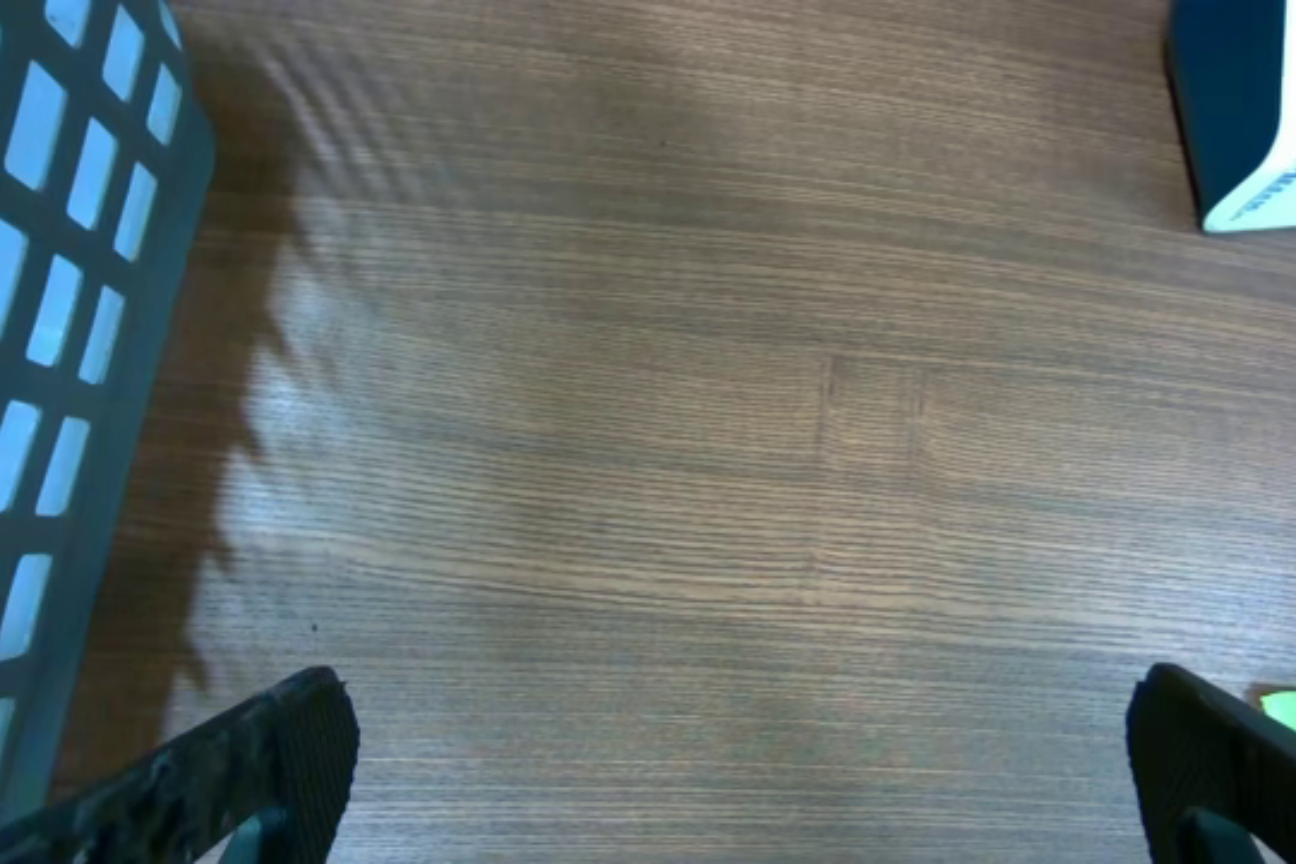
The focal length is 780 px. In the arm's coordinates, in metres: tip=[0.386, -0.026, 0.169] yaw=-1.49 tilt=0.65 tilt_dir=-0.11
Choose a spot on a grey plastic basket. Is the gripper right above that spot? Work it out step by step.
Grey plastic basket: at (97, 152)
Where the gripper would land: (667, 624)
Offset right in the picture ≈ -0.154 m
Offset up in the picture ≈ 0.121 m
Picture right, in the arm's axes = (cos(yaw), sin(yaw)) = (cos(-1.49), sin(-1.49)) = (0.081, -0.997)
Picture up, in the arm's axes = (-sin(yaw), cos(yaw)) = (0.997, 0.081)
Move = offset right × picture right + offset up × picture up = -0.154 × (0.081, -0.997) + 0.121 × (0.997, 0.081) = (0.108, 0.163) m
New position = tip + move = (0.386, -0.026) + (0.108, 0.163) = (0.494, 0.137) m
Distance to move = √(0.108² + 0.163²) = 0.196 m
Lined up (within 0.02 m)? 0.196 ≥ 0.02, so no
